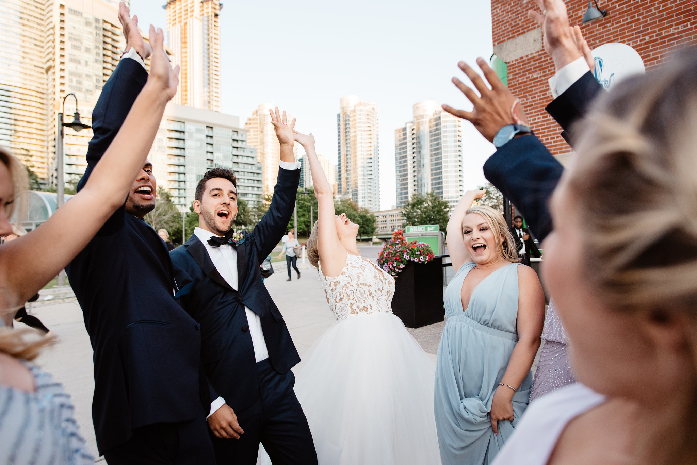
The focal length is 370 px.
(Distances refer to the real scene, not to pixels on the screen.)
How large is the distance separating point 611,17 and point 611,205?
9.56 meters

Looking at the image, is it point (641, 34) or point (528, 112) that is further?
point (528, 112)

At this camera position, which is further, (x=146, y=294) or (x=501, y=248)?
(x=501, y=248)

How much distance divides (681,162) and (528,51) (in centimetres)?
998

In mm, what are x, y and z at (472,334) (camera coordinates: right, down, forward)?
(808, 666, 2402)

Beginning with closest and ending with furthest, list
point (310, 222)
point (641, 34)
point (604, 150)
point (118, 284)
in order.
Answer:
point (604, 150), point (118, 284), point (641, 34), point (310, 222)

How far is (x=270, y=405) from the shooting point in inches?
90.0

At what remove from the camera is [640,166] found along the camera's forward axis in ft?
1.45

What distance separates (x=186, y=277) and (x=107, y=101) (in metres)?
1.03

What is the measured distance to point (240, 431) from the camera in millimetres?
2123

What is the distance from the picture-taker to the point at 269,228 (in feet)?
9.29

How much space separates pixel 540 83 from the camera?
333 inches

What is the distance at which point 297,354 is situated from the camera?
259cm

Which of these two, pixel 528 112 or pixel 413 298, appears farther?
pixel 528 112

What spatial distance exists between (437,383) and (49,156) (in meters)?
103

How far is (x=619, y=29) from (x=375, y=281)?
799 cm

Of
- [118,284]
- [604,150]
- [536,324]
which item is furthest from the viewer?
[536,324]

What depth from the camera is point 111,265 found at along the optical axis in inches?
66.3

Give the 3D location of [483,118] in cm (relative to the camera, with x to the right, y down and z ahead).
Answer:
(37, -32, 102)

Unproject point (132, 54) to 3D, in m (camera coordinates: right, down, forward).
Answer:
(-0.85, -0.70, 1.45)

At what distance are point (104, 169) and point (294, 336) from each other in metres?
5.94

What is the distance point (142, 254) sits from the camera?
70.9 inches

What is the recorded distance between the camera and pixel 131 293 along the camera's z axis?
66.6 inches
